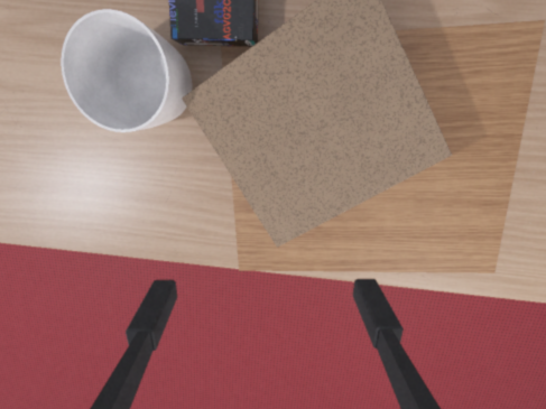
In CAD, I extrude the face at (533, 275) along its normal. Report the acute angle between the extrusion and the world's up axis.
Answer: 0°
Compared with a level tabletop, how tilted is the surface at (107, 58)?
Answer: 83°
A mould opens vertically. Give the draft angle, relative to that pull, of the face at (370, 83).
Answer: 90°
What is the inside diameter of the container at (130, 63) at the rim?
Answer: 11.2 centimetres
